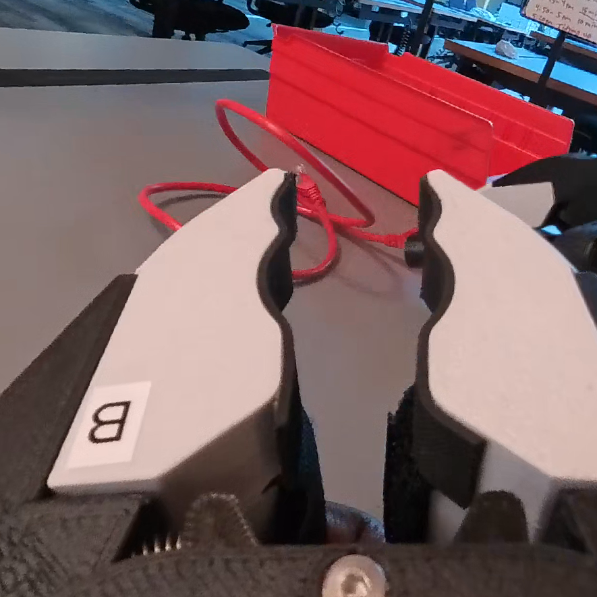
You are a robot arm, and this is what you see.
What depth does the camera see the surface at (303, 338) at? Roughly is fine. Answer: 30 cm
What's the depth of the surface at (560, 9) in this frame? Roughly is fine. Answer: 129 cm
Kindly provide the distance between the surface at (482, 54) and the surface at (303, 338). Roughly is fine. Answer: 175 cm
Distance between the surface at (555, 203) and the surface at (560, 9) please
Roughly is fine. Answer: 137 cm
